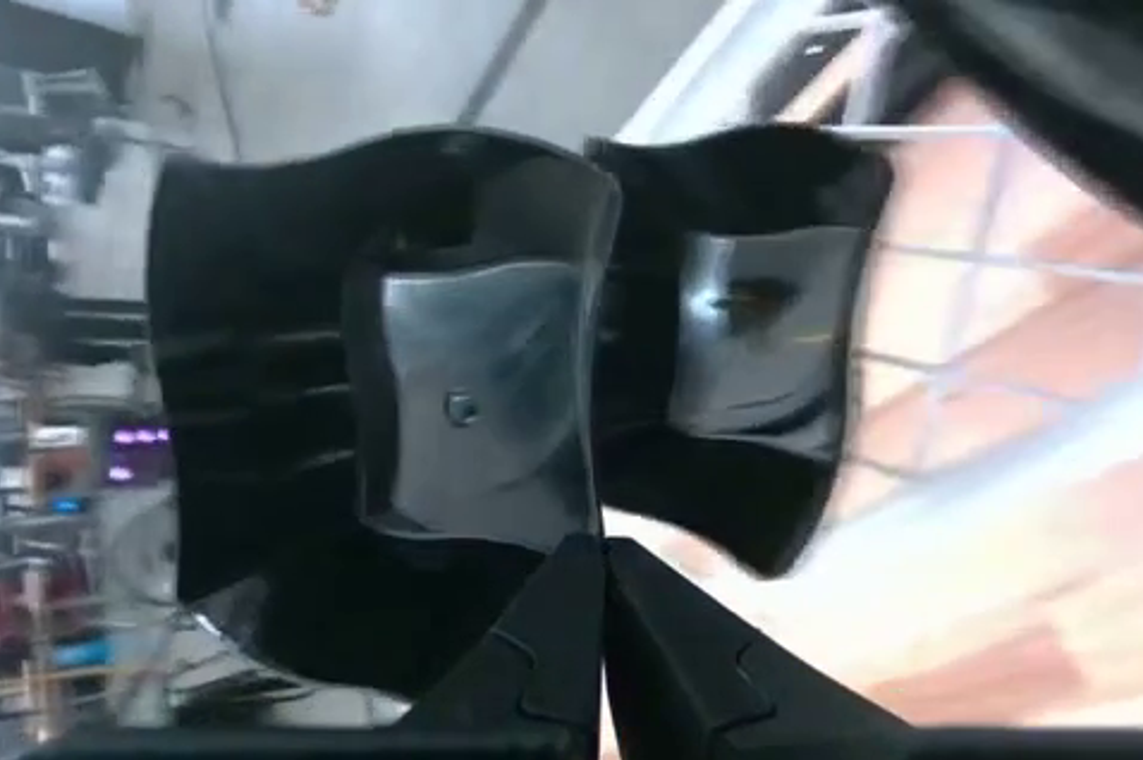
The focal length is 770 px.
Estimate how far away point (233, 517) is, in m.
0.14
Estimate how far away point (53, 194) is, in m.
3.76
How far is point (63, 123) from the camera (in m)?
3.74
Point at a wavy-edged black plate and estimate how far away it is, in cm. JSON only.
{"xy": [388, 407], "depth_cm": 13.6}
